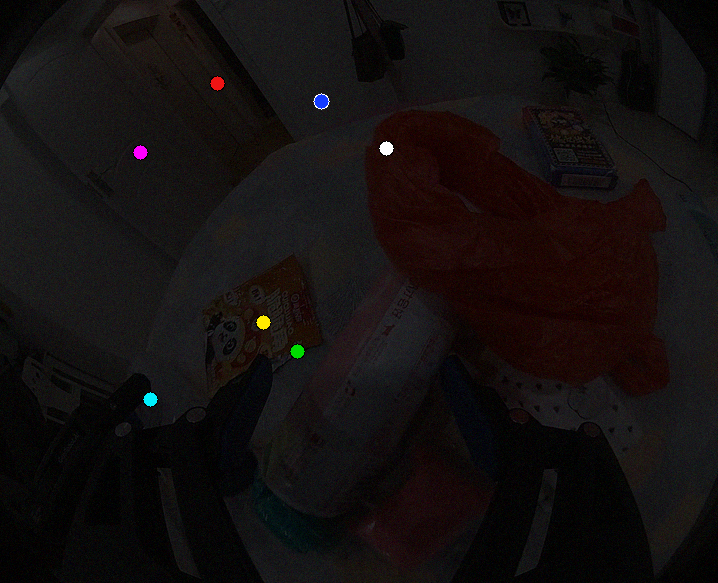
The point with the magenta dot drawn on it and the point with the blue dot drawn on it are 1145 mm apart.
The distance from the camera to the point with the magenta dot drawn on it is 1104 mm.
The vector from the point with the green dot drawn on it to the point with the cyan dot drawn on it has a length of 131 mm.
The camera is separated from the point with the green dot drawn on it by 172 mm.
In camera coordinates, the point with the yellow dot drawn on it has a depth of 191 mm.
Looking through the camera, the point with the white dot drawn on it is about 102 mm away.
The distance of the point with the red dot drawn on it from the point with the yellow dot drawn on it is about 3200 mm.
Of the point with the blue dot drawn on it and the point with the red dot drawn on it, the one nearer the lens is the point with the blue dot drawn on it.
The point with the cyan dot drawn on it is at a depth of 156 mm.
